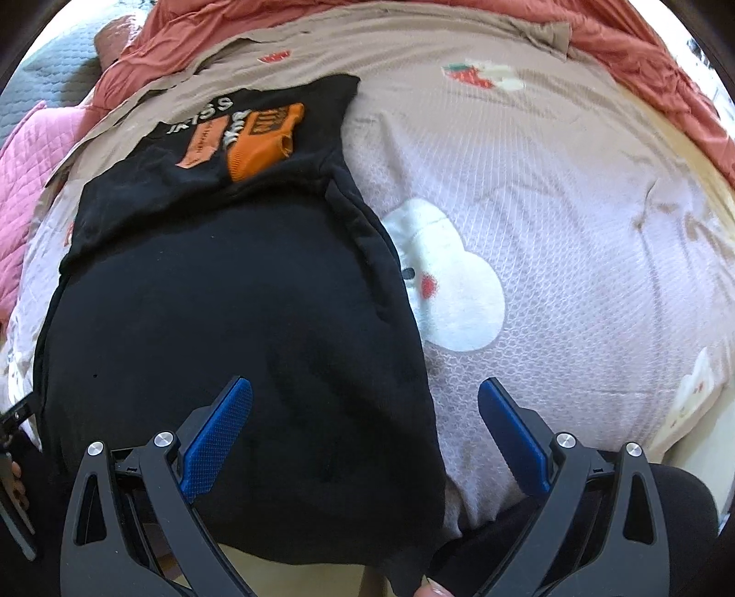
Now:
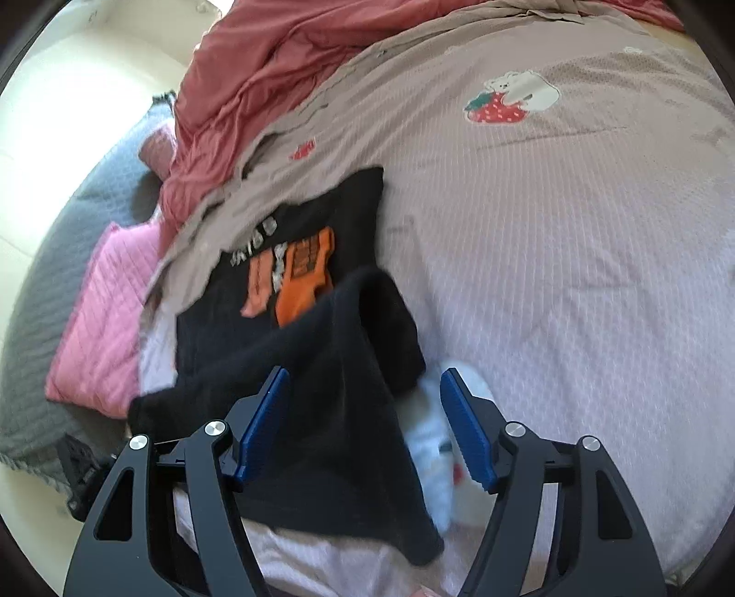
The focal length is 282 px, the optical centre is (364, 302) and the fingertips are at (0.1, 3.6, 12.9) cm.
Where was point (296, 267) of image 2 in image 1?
[257, 126]
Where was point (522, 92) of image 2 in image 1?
[495, 75]
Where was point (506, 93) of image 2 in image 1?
[482, 70]
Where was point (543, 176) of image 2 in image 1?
[497, 121]
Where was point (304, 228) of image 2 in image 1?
[270, 102]
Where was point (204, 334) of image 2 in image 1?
[120, 189]
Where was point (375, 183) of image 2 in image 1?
[353, 86]
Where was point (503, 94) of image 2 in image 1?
[479, 70]
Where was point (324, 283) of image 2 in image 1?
[289, 139]
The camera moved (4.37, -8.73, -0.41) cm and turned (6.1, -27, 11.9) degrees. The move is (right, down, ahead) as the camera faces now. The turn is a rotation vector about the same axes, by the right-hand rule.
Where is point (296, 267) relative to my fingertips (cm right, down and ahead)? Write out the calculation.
Same point in image 1: (257, 126)
Lens distortion: too large to triangulate
Estimated depth ≈ 24.6 cm
Right of the camera ≈ -6.2 cm
Down from the camera ≈ -3.2 cm
From the fingertips = (right, down, depth) − fingertips = (-6.2, -3.2, 24.6) − (0.1, 3.6, 12.9) = (-6.3, -6.8, 11.7) cm
Between the fingers? no
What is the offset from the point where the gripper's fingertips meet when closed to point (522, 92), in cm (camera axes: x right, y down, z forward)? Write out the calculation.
Same point in image 1: (495, 75)
Lens distortion: too large to triangulate
Estimated depth ≈ 17.0 cm
Right of the camera ≈ 14.1 cm
Down from the camera ≈ -18.8 cm
From the fingertips = (right, down, depth) − fingertips = (14.1, -18.8, 17.0) − (0.1, 3.6, 12.9) = (14.0, -22.4, 4.1) cm
Between the fingers? no
